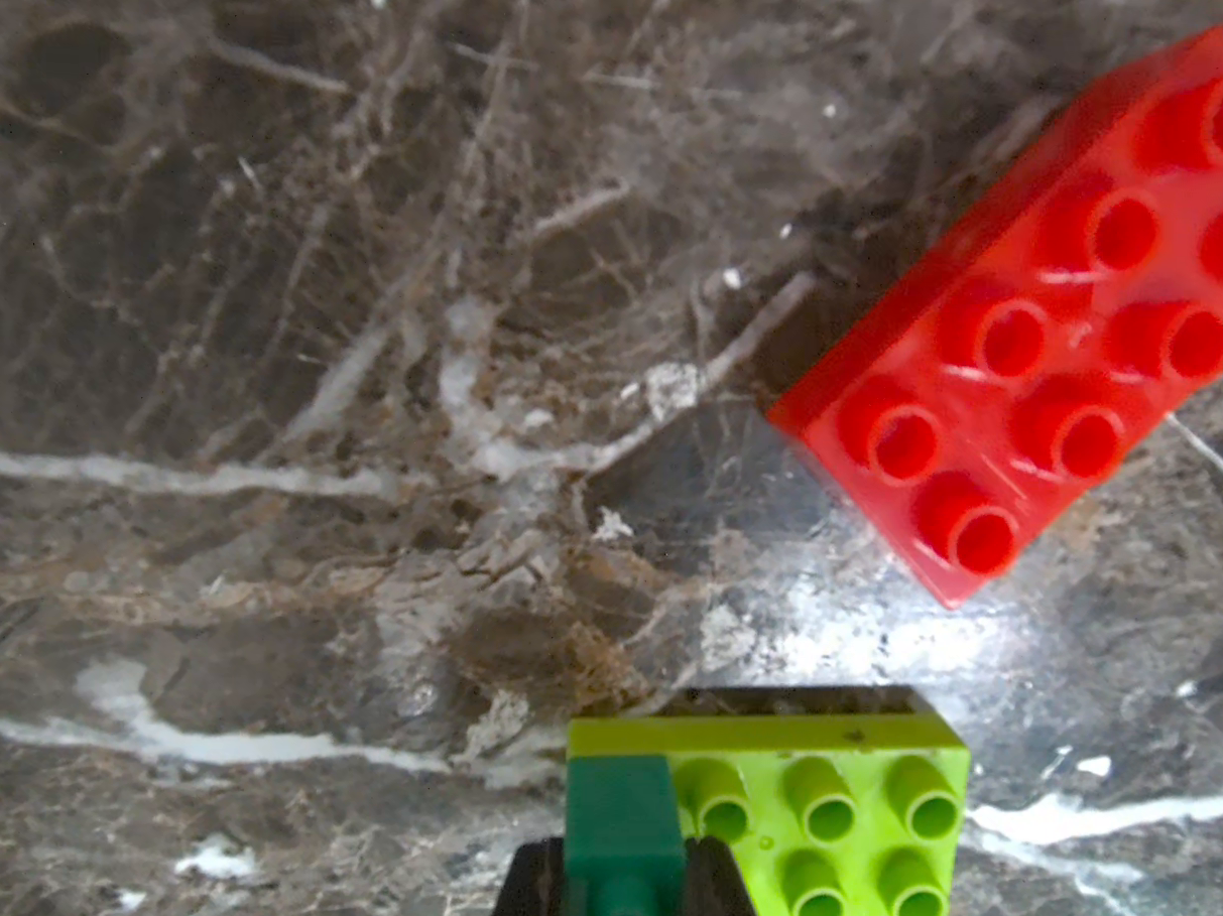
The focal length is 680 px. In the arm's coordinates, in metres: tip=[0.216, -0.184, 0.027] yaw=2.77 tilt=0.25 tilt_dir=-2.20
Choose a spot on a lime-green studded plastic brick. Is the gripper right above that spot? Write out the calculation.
Lime-green studded plastic brick: pixel (832, 798)
Where the gripper would land: (619, 873)
Error right in the image ≈ 0.032 m
Error up in the image ≈ 0.006 m
Image right, in the arm's axes = (cos(yaw), sin(yaw)) = (cos(2.77), sin(2.77)) = (-0.932, 0.363)
Image up, in the arm's axes = (-sin(yaw), cos(yaw)) = (-0.363, -0.932)
Move = error right × image right + error up × image up = 0.032 × (-0.932, 0.363) + 0.006 × (-0.363, -0.932) = (-0.032, 0.006) m
Target = tip + move = (0.216, -0.184) + (-0.032, 0.006) = (0.184, -0.178) m
Distance to move = √((-0.032)² + 0.006²) = 0.033 m
Lined up (within 0.02 m)? 0.033 ≥ 0.02, so no
